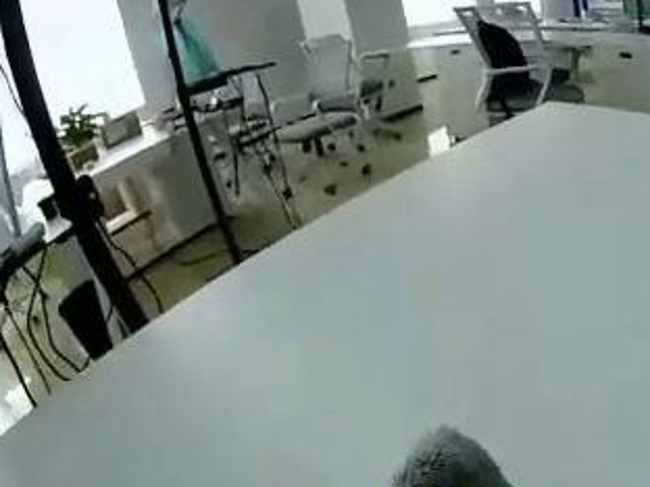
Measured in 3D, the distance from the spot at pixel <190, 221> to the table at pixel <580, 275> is 271.9 cm.
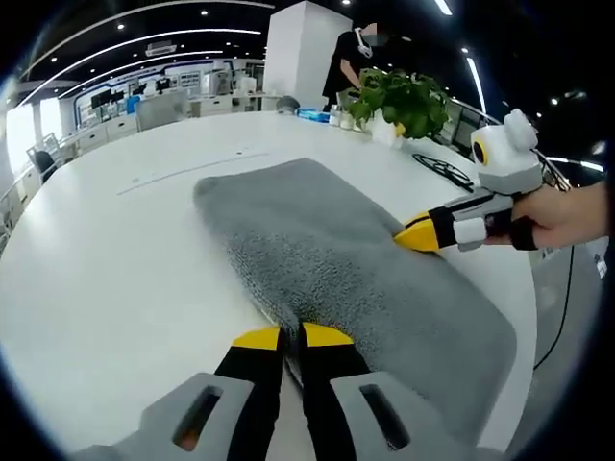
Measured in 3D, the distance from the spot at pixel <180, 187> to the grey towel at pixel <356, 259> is 24.3 cm.
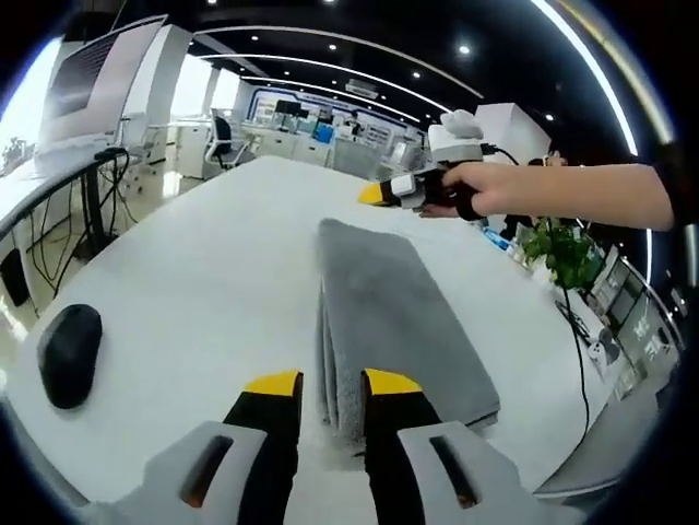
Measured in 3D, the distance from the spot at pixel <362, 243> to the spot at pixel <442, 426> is 34.9 cm.
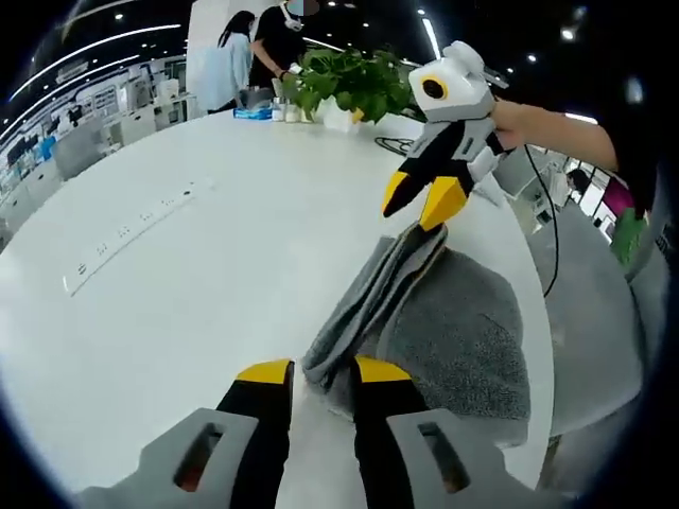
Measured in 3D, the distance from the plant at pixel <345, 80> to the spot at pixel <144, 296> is 63.2 cm.
